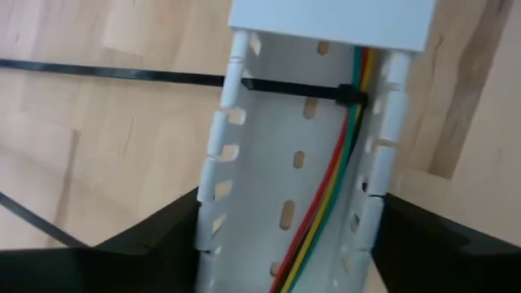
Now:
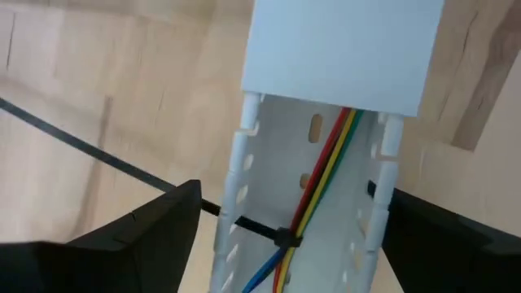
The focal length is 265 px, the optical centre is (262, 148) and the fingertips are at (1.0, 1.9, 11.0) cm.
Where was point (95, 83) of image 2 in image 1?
[63, 114]
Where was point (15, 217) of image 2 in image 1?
out of view
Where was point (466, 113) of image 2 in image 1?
[441, 139]
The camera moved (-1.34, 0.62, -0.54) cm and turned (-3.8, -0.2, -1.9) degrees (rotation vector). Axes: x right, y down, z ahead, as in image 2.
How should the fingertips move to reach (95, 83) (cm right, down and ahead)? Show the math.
Same point in image 1: (63, 114)
Lens distortion: small
With the camera's turn undone = (63, 114) rotated by (3.8, 0.2, 1.9) degrees = (64, 89)
Disparity in x = 64 - 95 = -31 px
Pixels from centre = 64 - 262 = -198 px
Depth = (focal length * move right - pixels from centre * move ahead) / disparity = (265 * (-1.34) - (-198) * (-0.54)) / (-31) = (-355.1 - 106.92) / (-31) = -462.02 / (-31) = 14.9 cm
Right of the camera = (x - centre x) * depth / focal length = (95 - 262) * 14.9 / 265 = -9.4 cm
Down from the camera = (y - centre y) * depth / focal length = (83 - 148) * 14.9 / 265 = -3.7 cm
Offset = (right, down, depth) - fingertips = (-9.4, -3.7, 14.9) - (1.0, 1.9, 11.0) = (-10.4, -5.6, 3.9) cm
Between the fingers? no
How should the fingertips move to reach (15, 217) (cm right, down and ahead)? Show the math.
Same point in image 1: out of view, so can't triangulate
Estimated depth: about 16.4 cm
Right of the camera: about -15.5 cm
Down from the camera: about 4.3 cm
Offset = (right, down, depth) - fingertips = (-15.5, 4.3, 16.4) - (1.0, 1.9, 11.0) = (-16.5, 2.4, 5.4) cm
Between the fingers? no
